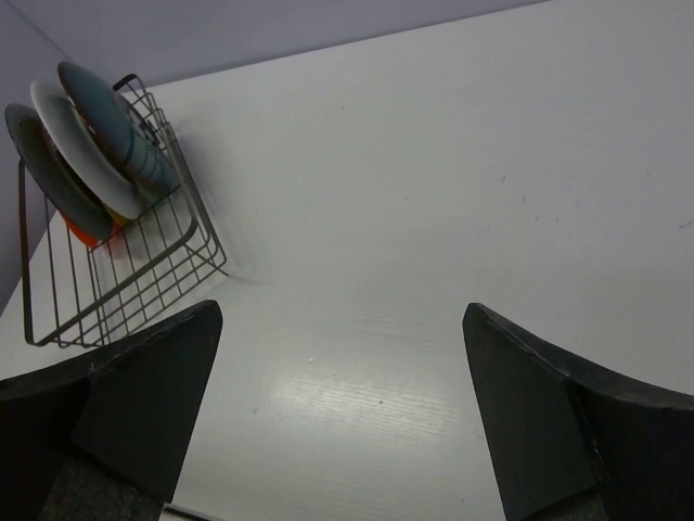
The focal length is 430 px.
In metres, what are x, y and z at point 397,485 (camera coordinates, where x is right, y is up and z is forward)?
(0.037, -0.209, 0.387)

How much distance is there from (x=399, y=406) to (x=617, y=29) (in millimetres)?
519

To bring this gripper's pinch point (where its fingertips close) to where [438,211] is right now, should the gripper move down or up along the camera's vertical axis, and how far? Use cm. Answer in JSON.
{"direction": "up", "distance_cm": 7.3}

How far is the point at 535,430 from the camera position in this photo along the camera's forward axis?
3.53 inches

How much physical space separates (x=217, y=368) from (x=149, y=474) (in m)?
0.44

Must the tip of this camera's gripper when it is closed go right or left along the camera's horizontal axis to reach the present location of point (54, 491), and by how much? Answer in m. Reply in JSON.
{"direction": "left", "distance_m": 0.045}

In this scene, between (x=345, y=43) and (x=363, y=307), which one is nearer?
(x=363, y=307)

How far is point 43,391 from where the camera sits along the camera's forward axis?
0.07m

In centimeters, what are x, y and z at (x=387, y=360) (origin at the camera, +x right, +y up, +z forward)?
(3.2, -10.7, 44.2)

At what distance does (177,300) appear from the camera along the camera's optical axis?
1.919 feet

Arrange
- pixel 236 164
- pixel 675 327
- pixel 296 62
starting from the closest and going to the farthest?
pixel 675 327 → pixel 236 164 → pixel 296 62

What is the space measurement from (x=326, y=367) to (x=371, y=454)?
0.10m

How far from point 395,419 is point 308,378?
0.353 feet

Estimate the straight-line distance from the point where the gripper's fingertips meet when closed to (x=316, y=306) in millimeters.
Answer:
357

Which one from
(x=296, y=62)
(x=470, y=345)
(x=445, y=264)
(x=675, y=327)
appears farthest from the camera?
(x=296, y=62)

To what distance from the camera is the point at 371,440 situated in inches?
16.27

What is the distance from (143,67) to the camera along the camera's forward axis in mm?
864

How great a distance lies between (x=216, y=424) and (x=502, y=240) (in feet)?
1.25

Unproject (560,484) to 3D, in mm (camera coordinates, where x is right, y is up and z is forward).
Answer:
(38, -43, 79)

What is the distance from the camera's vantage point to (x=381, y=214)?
20.67 inches

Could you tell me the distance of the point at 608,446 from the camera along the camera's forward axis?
6.3 cm

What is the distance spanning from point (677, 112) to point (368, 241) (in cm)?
35.9

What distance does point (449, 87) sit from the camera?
1.885ft

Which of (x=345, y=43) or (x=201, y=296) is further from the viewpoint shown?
(x=345, y=43)

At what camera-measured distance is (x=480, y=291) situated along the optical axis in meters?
0.44

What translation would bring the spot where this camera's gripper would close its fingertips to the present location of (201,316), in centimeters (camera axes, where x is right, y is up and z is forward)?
(-4.2, 0.1, -1.7)

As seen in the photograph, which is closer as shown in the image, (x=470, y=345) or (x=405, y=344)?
(x=470, y=345)
